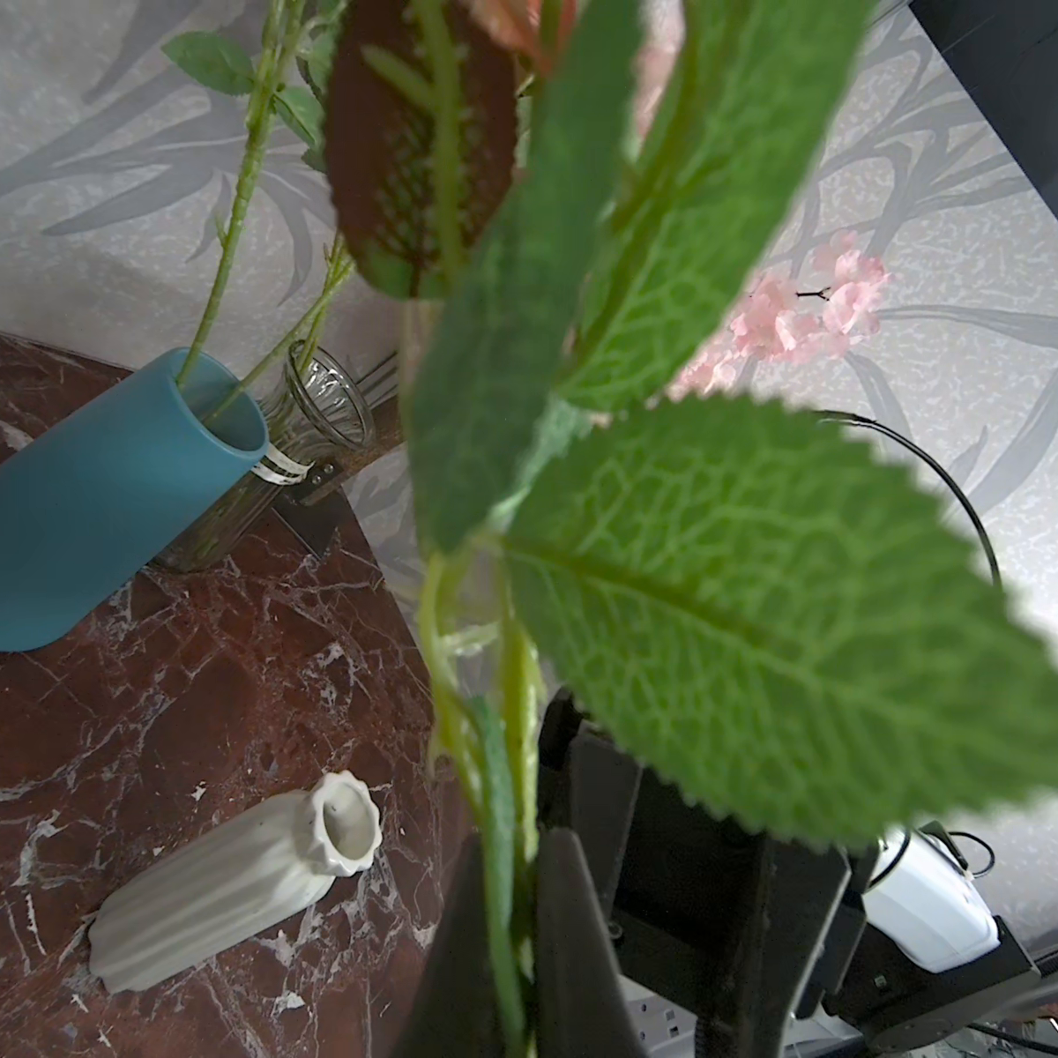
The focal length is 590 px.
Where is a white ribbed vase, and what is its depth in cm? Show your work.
Pixel: (258, 868)
Edges: (90, 965), (373, 803)
Size in pixels = √((373 - 90)² + (965 - 803)²) = 326 px
Physical size ≈ 18.6 cm
Depth = focal length × physical size / size in pixels = 590 × 18.6 / 326 = 33.7 cm
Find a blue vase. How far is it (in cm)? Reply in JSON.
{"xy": [35, 545], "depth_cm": 33.7}
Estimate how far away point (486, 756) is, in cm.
7.6
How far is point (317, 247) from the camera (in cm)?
65.0
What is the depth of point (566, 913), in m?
0.073
